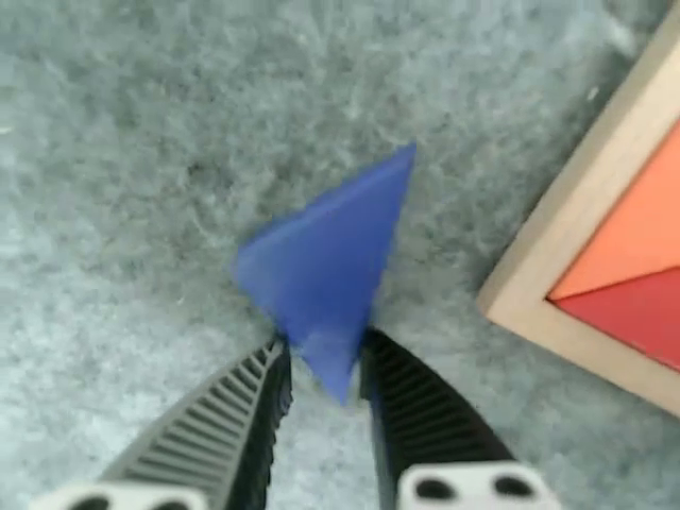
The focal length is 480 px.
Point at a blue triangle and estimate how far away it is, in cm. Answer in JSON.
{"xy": [312, 268], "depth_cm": 10.5}
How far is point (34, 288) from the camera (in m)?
0.115
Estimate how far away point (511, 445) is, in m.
0.136
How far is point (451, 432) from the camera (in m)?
0.083
